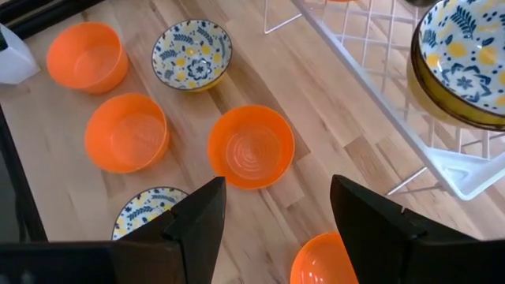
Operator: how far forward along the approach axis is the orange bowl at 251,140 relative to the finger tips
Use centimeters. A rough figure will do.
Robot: Estimated 28 cm.
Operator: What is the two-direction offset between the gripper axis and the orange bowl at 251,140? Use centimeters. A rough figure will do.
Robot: Aligning the claw with the orange bowl at 251,140 in the gripper's frame takes 2 cm to the left and 8 cm down.
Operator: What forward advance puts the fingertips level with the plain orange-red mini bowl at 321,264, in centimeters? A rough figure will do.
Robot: 17 cm forward.
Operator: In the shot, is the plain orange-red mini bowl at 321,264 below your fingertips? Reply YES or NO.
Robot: YES.
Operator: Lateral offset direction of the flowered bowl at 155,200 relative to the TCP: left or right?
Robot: Confirmed: left.
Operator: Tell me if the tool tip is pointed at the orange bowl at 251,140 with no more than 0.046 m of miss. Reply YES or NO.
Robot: NO
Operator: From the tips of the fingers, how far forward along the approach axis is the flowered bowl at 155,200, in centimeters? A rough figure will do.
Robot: I'd say 21 cm.
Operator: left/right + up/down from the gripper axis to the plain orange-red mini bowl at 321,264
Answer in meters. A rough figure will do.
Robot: The gripper should go 0.08 m to the right and 0.22 m down.
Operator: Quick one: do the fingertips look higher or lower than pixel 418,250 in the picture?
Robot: In the picture, the fingertips appear higher than pixel 418,250.
